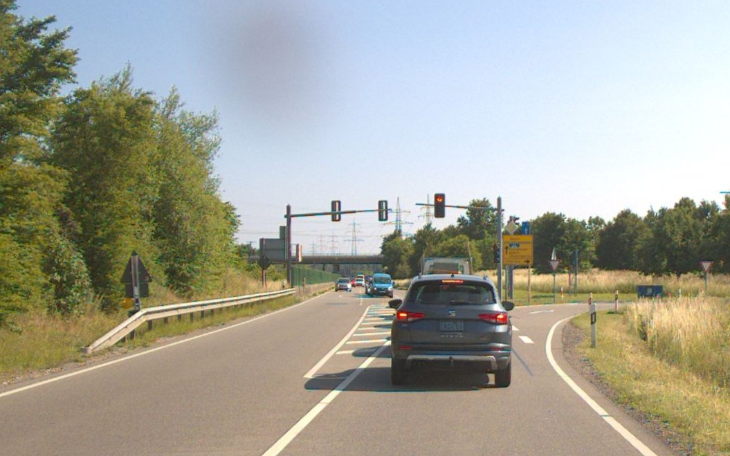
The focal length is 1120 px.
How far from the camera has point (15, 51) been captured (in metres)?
26.0

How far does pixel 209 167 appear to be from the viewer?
51183mm

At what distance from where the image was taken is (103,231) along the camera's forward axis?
114 ft

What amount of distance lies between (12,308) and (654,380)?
47.0 ft

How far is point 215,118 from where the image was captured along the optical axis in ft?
160

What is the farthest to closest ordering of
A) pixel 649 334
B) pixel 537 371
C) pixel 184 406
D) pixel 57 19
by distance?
pixel 649 334, pixel 57 19, pixel 537 371, pixel 184 406

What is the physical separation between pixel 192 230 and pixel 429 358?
32.1 metres

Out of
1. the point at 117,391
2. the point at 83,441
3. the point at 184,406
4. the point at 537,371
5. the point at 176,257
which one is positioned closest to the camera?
the point at 83,441

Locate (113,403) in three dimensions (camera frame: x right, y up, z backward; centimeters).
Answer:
(-304, -204, -1384)

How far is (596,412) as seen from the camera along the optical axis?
1318 cm

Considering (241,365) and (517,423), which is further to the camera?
(241,365)

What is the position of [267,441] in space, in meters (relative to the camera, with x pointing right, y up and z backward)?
(-0.92, -1.92, -10.58)

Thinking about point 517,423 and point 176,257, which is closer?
point 517,423

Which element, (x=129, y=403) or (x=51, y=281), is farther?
(x=51, y=281)

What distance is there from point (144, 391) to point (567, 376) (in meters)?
6.95

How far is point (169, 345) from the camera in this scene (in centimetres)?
2516

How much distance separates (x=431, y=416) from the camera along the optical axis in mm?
12566

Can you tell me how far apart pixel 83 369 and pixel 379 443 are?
31.4 ft

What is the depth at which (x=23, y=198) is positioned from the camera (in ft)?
86.1

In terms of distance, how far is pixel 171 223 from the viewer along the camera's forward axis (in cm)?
4693

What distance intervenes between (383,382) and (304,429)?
205 inches

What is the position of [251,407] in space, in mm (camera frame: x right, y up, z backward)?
(-1353, -2042, -13476)

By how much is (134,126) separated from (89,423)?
76.8 feet
